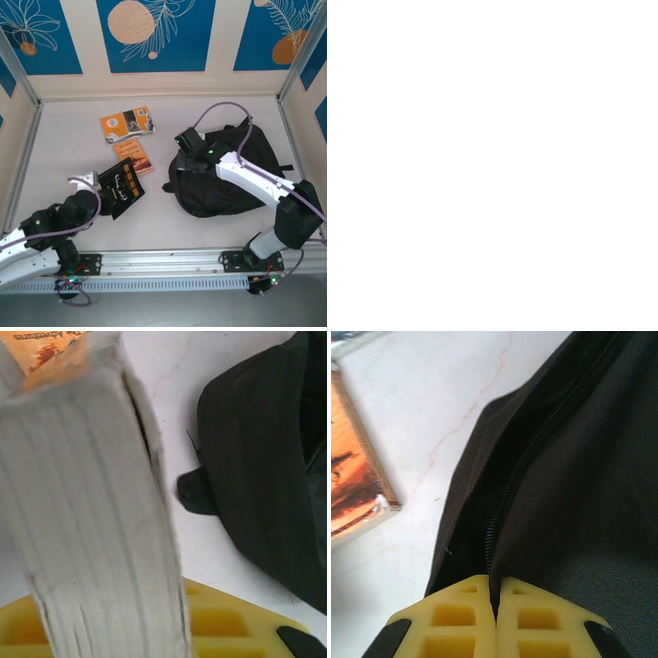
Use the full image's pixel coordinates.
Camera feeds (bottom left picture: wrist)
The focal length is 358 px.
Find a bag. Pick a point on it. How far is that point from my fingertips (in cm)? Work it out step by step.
Where the fingertips would meet: at (129, 591), depth ≈ 9.4 cm
Bag: at (304, 488), depth ≈ 27.7 cm
Forward = object depth - fingertip depth = 27.7 - 9.4 = 18.3 cm
Right of the fingertips ≈ 14.0 cm
Down from the fingertips ≈ -1.2 cm
Straight-line distance = √(forward² + right² + down²) = √(18.3² + 14.0² + (-1.2)²) = 23.1 cm
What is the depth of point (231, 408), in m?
0.346
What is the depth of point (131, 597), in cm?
4.8
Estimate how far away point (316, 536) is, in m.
0.271
